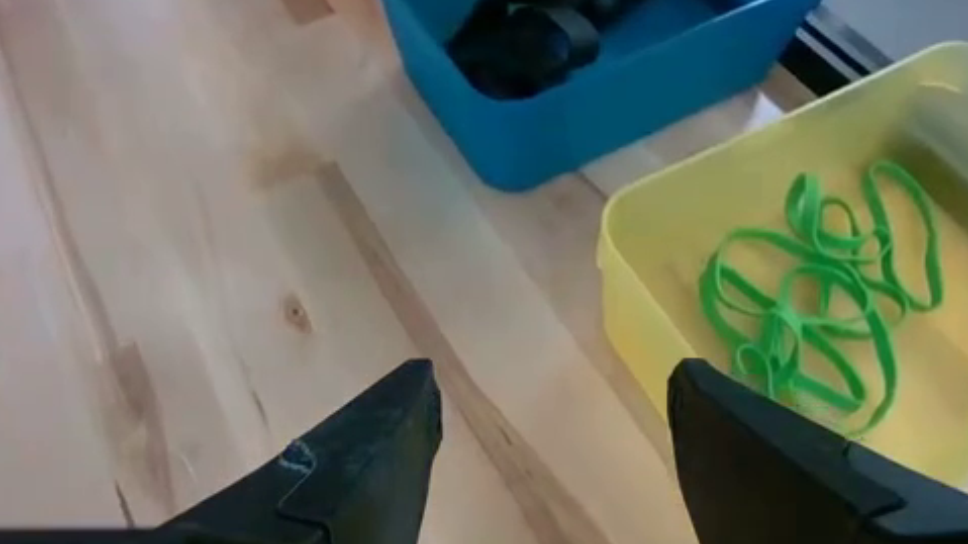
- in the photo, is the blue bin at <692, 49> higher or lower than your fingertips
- higher
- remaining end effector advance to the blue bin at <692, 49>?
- 19.1 cm
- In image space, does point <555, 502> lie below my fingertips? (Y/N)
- Y
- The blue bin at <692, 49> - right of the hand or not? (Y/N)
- Y
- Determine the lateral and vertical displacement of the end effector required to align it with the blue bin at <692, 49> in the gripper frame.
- right: 6.8 cm / up: 4.9 cm
